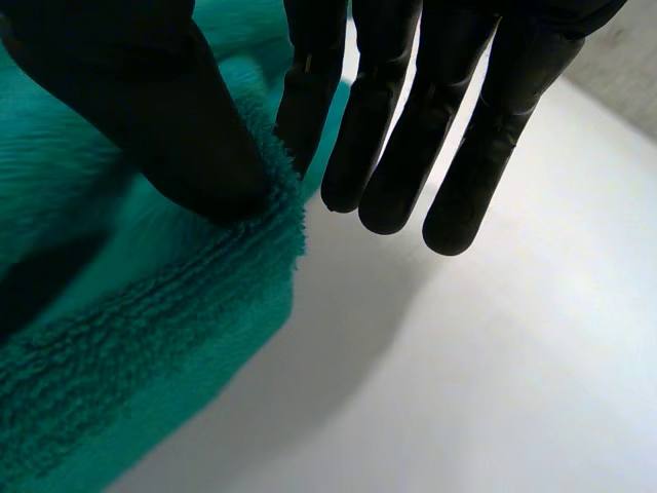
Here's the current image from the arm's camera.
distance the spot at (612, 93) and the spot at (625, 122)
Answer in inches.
1.8in

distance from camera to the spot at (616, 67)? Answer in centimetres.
54.8cm

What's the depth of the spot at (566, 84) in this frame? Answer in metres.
0.565m

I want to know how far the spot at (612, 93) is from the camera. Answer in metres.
0.562m

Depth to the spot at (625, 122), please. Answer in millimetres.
562mm

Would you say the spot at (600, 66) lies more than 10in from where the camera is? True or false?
true

